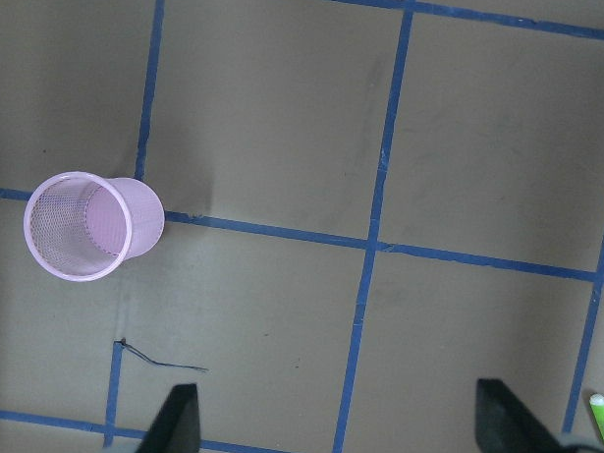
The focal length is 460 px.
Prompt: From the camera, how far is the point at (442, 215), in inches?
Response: Roughly 18.3 in.

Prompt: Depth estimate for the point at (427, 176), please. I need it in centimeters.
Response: Roughly 46.1 cm.

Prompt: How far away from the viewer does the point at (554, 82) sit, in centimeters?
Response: Looks like 45.1 cm.

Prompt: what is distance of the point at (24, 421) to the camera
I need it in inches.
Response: The camera is 19.1 in from the point at (24, 421).

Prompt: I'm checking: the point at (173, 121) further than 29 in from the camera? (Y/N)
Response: N.

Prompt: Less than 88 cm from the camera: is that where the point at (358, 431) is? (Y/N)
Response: Y.

